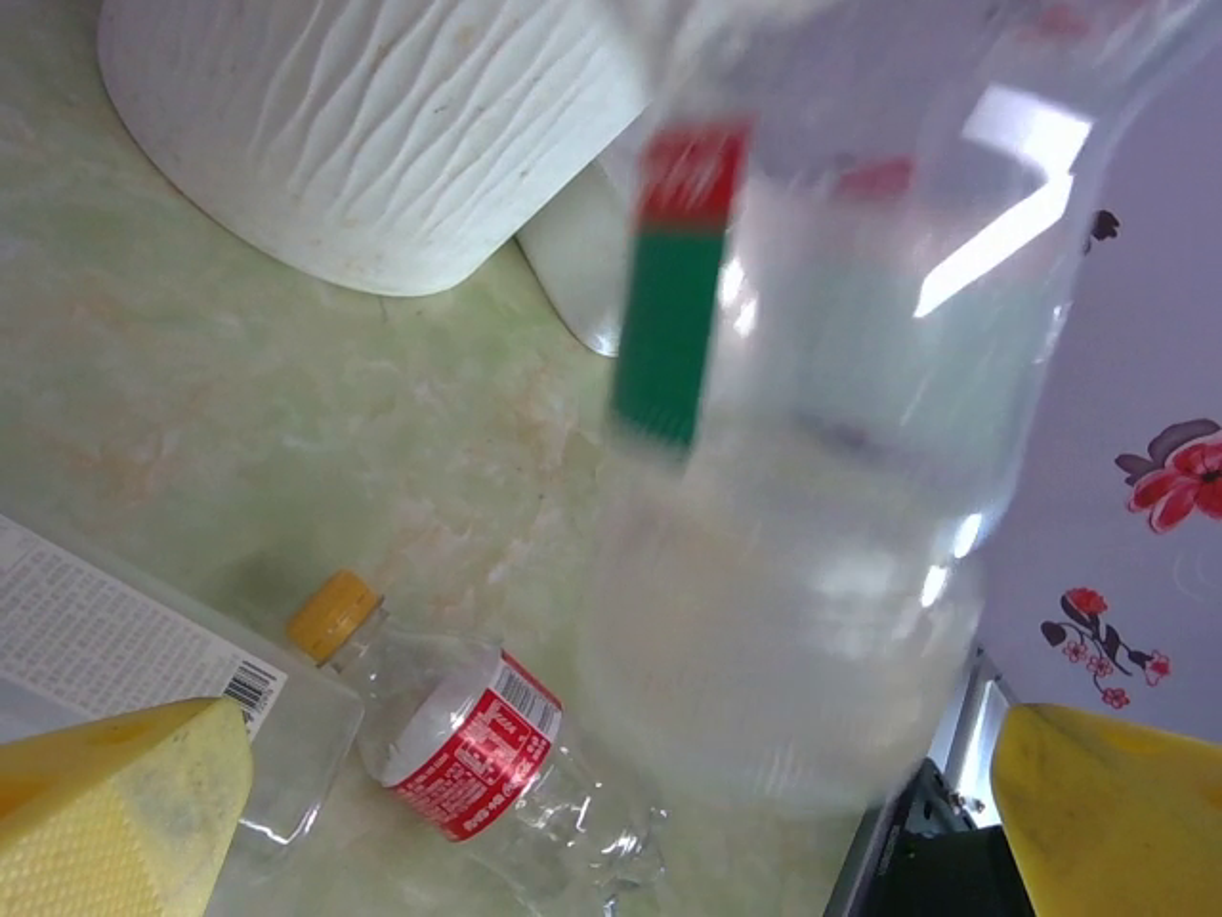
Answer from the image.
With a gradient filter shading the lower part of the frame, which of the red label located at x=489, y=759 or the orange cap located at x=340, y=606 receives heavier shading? the red label
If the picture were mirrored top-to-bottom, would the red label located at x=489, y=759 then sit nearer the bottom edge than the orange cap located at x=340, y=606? no
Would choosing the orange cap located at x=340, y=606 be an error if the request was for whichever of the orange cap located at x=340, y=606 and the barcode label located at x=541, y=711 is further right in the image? yes
